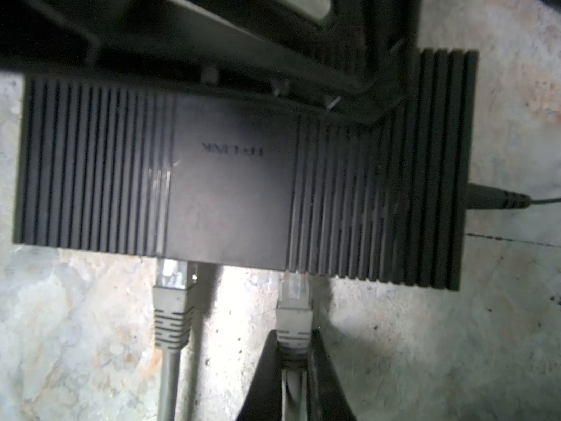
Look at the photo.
The distance between the lens and the already seated neighbour plug at x=171, y=291 is 3.4 inches.
The image puts the ribbed black switch at x=232, y=174 at a depth of 3.1 inches.
The already seated neighbour plug at x=171, y=291 and the ribbed black switch at x=232, y=174 sit about 1.8 inches from each other.
Measured point to point, pixel x=68, y=326 and pixel x=216, y=204 are 3.7 inches apart.
The distance from the camera to pixel x=96, y=271 is 4.3 inches.
